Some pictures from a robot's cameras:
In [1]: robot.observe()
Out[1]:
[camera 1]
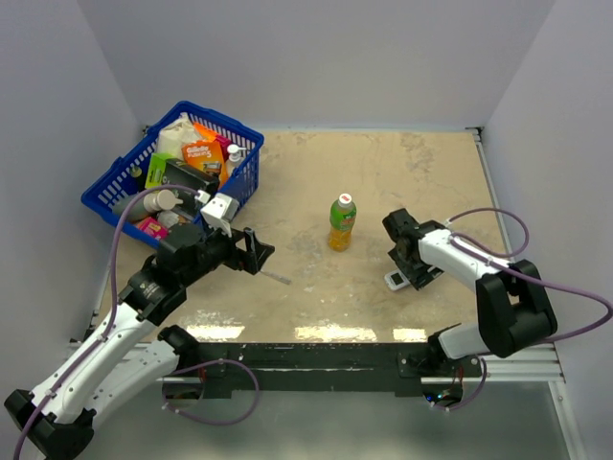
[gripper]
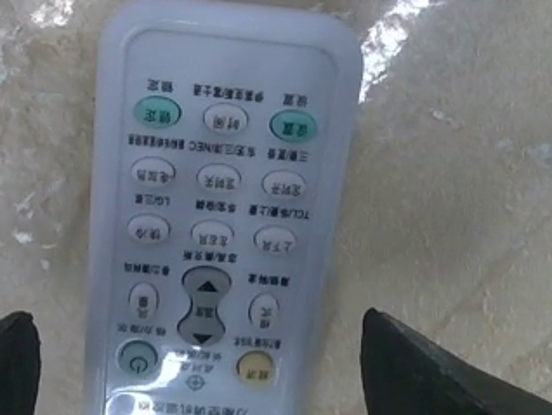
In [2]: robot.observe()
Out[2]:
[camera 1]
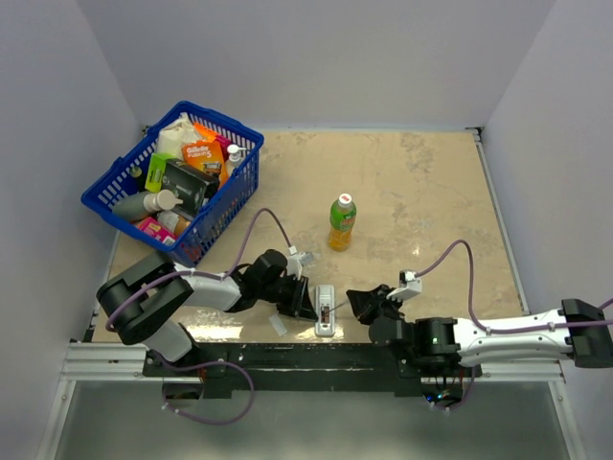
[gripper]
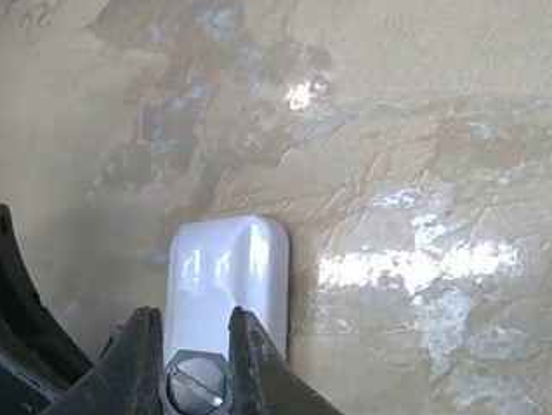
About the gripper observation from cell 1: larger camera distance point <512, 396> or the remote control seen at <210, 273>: remote control seen at <210, 273>
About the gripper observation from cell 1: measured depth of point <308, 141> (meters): 0.130
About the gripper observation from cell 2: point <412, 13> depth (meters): 0.235
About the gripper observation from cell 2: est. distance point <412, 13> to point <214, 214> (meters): 0.102
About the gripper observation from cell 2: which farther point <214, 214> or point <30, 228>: point <30, 228>
